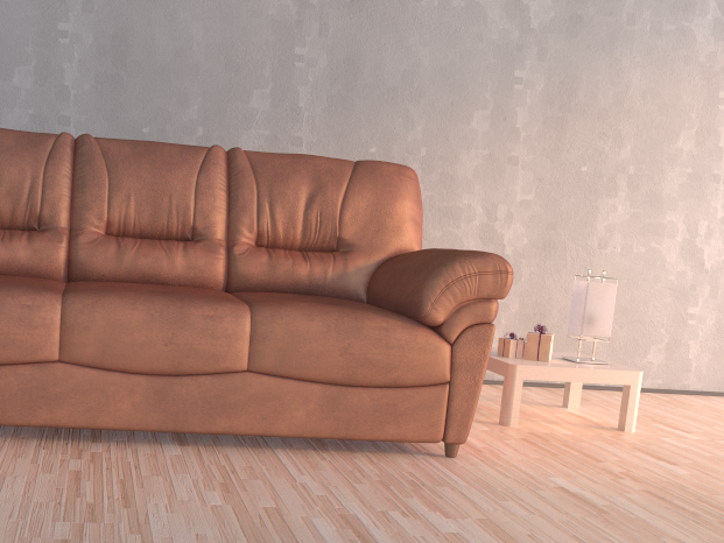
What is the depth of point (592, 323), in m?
4.092
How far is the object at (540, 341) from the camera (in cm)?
411.3
